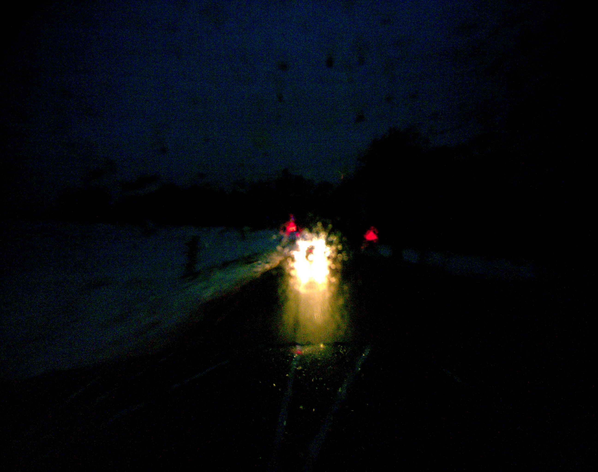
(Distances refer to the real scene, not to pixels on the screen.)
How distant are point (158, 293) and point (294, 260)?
9471mm

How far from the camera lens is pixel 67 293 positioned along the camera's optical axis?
5341 mm

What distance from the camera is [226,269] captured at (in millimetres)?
9460

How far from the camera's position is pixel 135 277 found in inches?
293

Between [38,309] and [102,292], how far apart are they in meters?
1.41

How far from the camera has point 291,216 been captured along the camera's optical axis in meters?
32.3

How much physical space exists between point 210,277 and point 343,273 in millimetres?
6072

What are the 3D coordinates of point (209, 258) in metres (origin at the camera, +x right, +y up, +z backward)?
(-5.73, -1.24, -13.22)

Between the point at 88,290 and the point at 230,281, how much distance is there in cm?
373

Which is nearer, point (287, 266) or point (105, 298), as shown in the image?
point (105, 298)

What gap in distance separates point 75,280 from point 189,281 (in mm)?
3361

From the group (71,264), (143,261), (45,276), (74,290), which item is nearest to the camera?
(74,290)

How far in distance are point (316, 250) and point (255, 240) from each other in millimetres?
14718

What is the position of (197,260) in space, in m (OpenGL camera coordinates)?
(-5.92, -1.29, -12.14)

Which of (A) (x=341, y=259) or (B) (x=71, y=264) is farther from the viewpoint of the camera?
(A) (x=341, y=259)

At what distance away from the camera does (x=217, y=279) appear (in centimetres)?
745

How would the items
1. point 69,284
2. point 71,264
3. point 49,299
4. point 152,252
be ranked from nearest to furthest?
point 49,299
point 69,284
point 71,264
point 152,252

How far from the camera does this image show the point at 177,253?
14.4 metres

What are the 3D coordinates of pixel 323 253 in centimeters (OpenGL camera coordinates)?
(244, -162, -2198)

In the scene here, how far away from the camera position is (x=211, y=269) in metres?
9.17

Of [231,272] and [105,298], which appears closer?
[105,298]

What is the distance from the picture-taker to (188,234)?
109 feet

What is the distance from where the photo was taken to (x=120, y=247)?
1604cm
